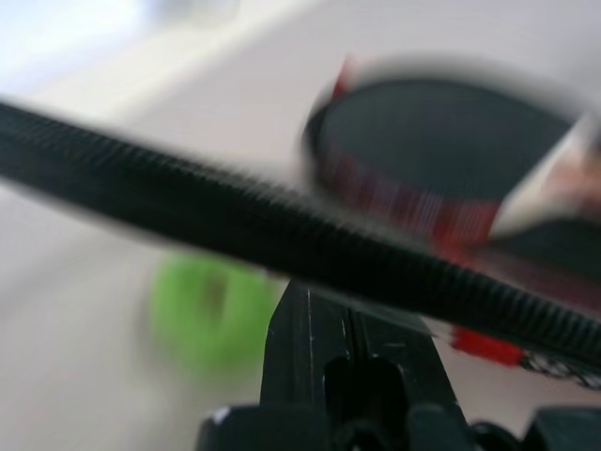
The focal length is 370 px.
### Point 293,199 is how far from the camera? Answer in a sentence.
It's 7.0 centimetres away.

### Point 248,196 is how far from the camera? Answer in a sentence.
It's 6.7 centimetres away.

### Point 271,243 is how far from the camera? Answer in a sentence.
It's 6.6 centimetres away.

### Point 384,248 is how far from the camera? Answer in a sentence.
It's 6.8 centimetres away.

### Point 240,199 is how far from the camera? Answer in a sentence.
It's 6.7 centimetres away.

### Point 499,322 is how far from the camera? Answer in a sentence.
It's 6.8 centimetres away.

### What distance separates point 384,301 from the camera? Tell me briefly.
Close to 6.9 centimetres.

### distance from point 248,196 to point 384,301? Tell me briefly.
roughly 3.2 centimetres

